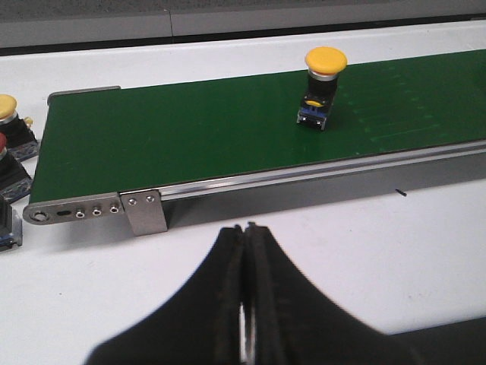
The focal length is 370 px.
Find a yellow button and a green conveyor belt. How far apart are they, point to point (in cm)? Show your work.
Yellow button: pixel (323, 60), depth ≈ 33.3 cm
Green conveyor belt: pixel (110, 141), depth ≈ 37.3 cm
Gap in the image plane ≈ 21.5 cm
Depth gap = 37.3 - 33.3 = 4.0 cm
Straight-line distance = √(gap in the image plane² + depth gap²) = √(21.5² + 4.0²) = 21.9 cm
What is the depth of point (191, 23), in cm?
60.4
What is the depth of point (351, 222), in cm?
39.7
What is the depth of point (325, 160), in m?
0.359
